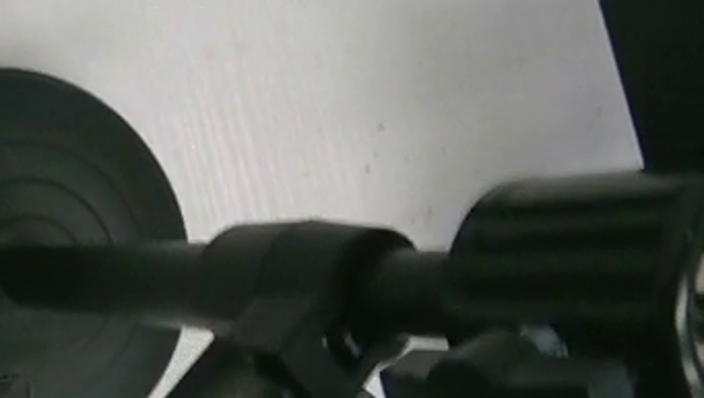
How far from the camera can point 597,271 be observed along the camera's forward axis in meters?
0.113

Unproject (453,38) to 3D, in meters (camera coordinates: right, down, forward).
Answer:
(0.036, -0.061, 0.367)

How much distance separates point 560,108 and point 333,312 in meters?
0.288

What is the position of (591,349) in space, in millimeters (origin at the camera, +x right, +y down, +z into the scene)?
(28, 18, 114)

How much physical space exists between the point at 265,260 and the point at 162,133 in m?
0.136

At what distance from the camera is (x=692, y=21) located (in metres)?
0.135

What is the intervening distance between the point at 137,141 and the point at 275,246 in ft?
0.399

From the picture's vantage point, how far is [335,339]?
0.465ft

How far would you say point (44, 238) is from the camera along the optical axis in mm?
237

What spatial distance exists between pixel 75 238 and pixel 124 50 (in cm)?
6.2

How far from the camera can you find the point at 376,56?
13.35 inches

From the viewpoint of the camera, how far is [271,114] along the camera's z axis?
0.306 meters

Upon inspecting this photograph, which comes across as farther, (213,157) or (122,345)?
(213,157)

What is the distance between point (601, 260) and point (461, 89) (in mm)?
259

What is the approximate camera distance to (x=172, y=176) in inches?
10.95

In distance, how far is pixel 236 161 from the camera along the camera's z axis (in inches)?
11.61

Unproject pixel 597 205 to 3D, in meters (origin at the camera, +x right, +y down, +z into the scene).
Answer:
(0.029, 0.001, 0.118)

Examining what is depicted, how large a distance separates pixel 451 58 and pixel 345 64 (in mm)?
54

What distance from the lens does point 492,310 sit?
0.403 ft
